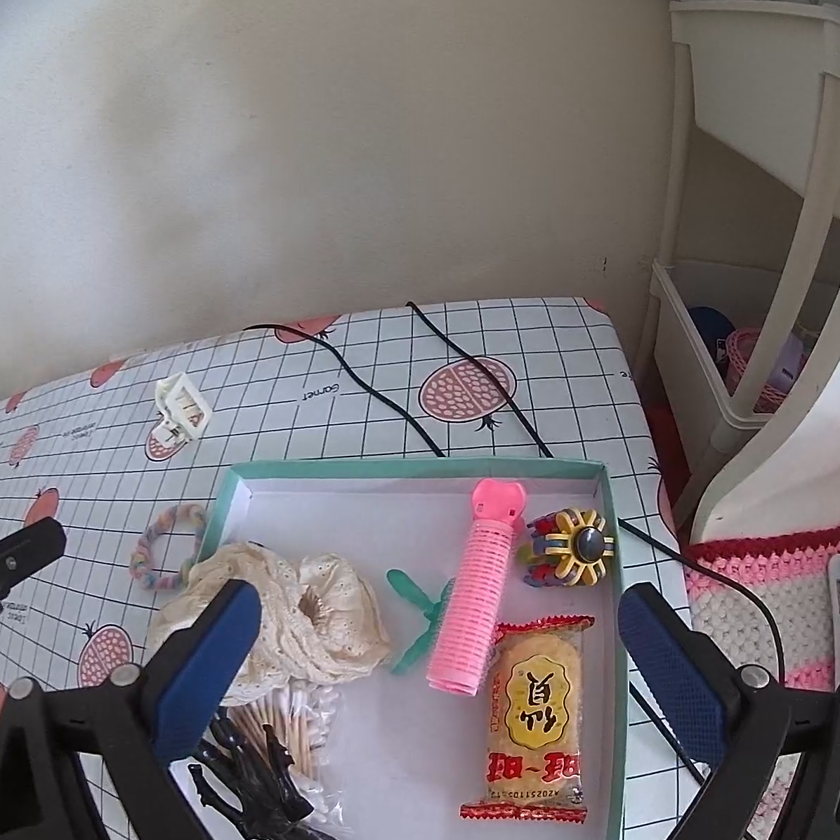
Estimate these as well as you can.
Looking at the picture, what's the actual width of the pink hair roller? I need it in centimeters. roughly 2.2 cm
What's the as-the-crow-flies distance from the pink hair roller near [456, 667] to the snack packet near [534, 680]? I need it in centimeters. roughly 3.7 cm
